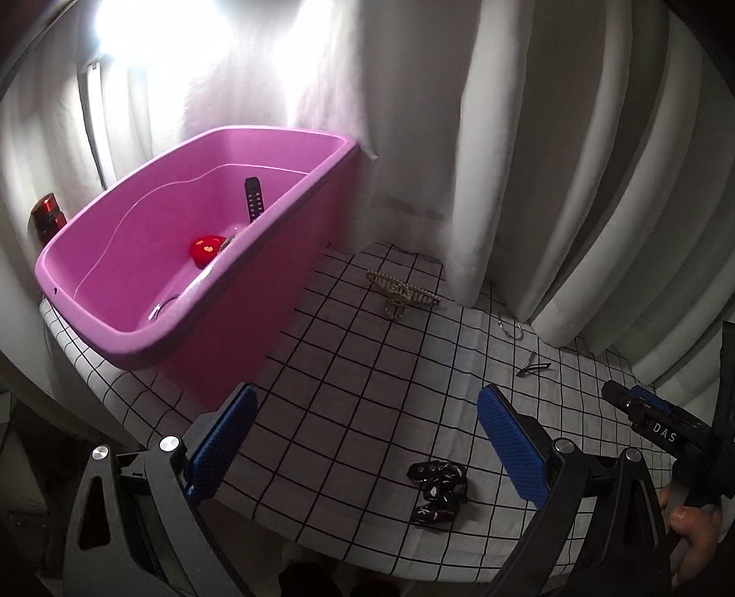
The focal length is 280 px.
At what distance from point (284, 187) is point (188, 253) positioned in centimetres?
18.6

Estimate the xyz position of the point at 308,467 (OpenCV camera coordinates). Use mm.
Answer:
(-57, 160, 244)

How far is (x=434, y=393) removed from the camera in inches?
12.43

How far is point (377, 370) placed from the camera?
328mm

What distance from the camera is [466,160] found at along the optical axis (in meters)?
0.29

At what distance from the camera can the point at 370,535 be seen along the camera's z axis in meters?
0.20

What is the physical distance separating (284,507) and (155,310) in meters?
0.31

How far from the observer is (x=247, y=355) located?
254 millimetres

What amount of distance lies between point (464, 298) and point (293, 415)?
0.28m

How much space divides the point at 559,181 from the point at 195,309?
38.4 centimetres

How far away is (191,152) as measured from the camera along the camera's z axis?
0.31 metres

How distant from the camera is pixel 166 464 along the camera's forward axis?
0.05 metres

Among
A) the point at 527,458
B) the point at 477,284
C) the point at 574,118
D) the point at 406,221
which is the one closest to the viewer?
the point at 527,458

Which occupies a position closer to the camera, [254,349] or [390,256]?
[254,349]

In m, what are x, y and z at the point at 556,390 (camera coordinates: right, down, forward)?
(0.278, 0.125, 0.335)

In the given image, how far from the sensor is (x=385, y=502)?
0.23 meters

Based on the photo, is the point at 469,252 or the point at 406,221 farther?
the point at 406,221
